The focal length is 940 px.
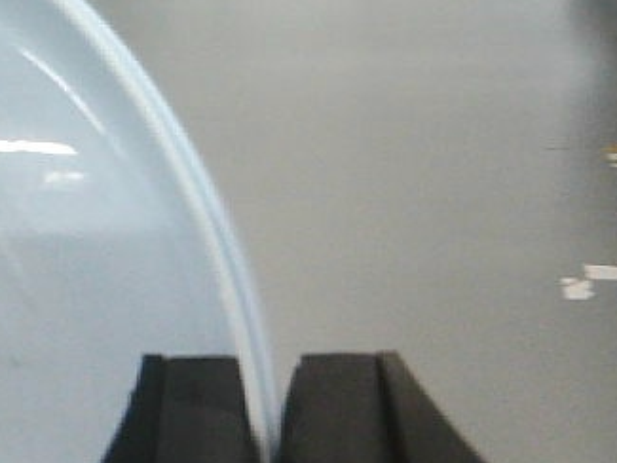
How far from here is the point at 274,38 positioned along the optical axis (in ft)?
10.176

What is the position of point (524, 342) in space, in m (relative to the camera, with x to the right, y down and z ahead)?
(0.377, 0.192, 1.681)

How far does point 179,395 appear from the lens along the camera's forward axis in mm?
106

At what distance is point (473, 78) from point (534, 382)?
1.291m

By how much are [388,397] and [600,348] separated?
1.637 metres

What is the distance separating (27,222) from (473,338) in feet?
5.212

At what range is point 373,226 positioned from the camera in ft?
6.711

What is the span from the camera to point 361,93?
8.726 feet

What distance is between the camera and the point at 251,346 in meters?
0.118

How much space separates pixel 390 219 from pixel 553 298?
0.422m

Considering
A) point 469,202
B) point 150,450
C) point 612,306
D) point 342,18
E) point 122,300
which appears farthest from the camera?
point 342,18

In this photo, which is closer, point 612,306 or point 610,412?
point 610,412

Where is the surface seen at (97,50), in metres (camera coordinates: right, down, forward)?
(-0.032, -0.028, 0.140)

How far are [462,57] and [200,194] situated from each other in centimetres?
277.3

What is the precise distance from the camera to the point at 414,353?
1680mm

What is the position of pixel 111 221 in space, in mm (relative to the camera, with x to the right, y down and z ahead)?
(-33, -2, 158)

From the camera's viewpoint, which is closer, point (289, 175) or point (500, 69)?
point (289, 175)

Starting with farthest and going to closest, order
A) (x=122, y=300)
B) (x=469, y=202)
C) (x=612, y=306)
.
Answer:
1. (x=469, y=202)
2. (x=612, y=306)
3. (x=122, y=300)

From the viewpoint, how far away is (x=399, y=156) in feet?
7.597

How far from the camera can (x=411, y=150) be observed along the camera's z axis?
2.331m

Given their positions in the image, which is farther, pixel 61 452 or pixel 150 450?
pixel 61 452

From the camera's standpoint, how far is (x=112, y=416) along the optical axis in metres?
0.164

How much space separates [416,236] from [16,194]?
6.086 feet
